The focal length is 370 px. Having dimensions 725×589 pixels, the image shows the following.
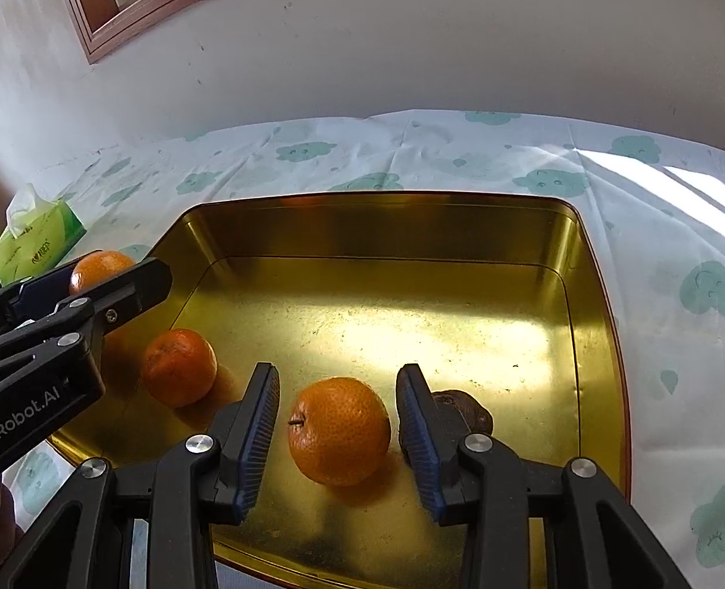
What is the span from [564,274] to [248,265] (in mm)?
201

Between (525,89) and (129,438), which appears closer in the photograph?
(129,438)

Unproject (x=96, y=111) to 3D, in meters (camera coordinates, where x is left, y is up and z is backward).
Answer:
(0.696, 0.483, -0.691)

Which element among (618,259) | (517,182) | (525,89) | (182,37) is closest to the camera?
(618,259)

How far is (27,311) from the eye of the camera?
112 millimetres

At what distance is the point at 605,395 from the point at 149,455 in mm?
210

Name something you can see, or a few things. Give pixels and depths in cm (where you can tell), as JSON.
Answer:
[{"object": "tin", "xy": [586, 292], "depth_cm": 14.1}, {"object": "dark shrivelled fruit", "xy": [463, 410]}, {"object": "short dark stem", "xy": [296, 422]}]

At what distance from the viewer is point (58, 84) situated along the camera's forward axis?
2.119 feet

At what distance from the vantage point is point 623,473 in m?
0.077

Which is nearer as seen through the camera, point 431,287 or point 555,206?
point 555,206

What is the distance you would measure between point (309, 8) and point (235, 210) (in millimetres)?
410

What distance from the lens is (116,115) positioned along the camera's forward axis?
68.5 centimetres

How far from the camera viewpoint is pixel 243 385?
18.1cm

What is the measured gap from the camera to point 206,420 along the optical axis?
0.553 feet

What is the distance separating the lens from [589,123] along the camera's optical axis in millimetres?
299

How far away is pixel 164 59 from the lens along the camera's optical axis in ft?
1.756

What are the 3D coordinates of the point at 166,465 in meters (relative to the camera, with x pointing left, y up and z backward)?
(0.040, -0.036, -0.063)

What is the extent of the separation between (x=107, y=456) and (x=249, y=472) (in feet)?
0.507
